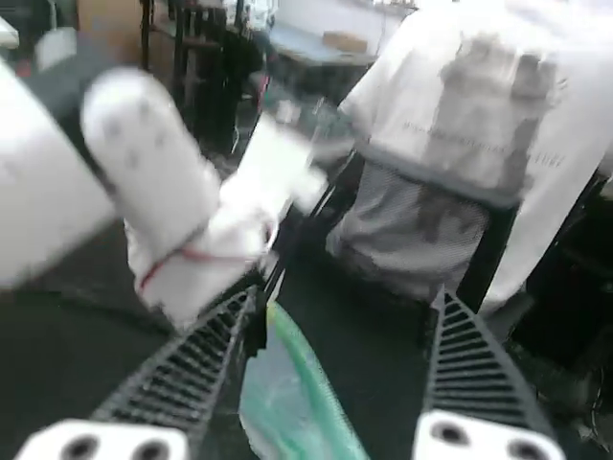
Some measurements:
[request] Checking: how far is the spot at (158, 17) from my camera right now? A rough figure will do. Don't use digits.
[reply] Two hundred eleven centimetres.
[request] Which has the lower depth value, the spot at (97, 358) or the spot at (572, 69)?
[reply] The spot at (97, 358).
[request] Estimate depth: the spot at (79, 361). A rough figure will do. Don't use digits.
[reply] Forty centimetres.
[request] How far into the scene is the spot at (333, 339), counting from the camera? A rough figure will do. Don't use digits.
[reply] Fifty centimetres.
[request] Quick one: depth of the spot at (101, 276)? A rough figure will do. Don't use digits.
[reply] Fifty centimetres.
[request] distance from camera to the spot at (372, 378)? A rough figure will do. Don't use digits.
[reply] Forty-six centimetres.
